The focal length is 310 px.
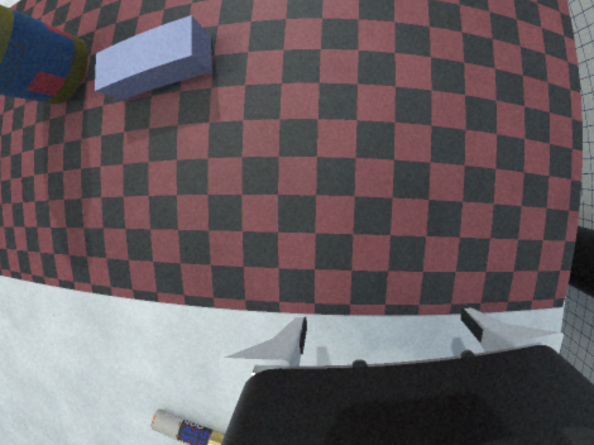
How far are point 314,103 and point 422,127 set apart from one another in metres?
0.057

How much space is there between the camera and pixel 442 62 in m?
0.141

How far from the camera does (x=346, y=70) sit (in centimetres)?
14.9

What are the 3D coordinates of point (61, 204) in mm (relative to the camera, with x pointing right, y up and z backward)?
(-169, 15, -182)

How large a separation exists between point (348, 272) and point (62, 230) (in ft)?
0.656

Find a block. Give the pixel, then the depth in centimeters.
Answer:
(154, 58), 13.2 centimeters

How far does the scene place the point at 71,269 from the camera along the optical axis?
188 millimetres

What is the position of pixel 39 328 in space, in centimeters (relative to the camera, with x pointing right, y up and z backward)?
(-23.4, -8.8, -20.6)

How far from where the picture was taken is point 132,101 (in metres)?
0.165

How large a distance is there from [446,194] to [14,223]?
0.322m

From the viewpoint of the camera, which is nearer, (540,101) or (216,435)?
(540,101)

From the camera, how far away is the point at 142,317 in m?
0.186

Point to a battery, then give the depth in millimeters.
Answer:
[187, 431], 181 millimeters

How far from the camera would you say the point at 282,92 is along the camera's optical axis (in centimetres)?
15.5

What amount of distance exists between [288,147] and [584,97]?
0.509m

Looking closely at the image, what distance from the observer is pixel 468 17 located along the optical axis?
13.4 centimetres

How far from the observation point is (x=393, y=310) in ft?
0.537
